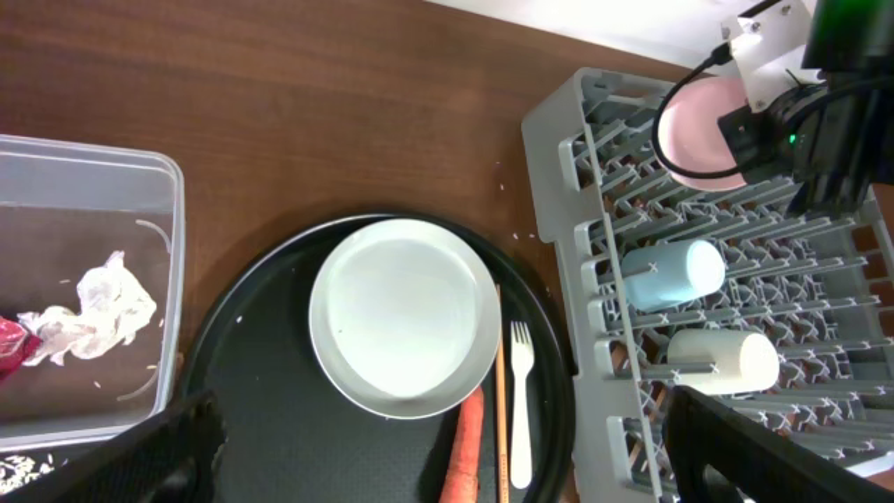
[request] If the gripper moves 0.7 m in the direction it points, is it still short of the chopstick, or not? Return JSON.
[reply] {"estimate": false}
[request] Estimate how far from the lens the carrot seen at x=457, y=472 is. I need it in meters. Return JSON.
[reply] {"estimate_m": 0.400}
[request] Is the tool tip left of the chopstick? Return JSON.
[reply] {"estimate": true}
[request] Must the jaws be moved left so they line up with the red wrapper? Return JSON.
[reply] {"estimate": true}
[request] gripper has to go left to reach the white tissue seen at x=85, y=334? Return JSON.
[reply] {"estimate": true}
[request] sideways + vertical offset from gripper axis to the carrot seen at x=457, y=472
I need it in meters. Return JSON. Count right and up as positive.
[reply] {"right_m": 0.009, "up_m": -0.279}
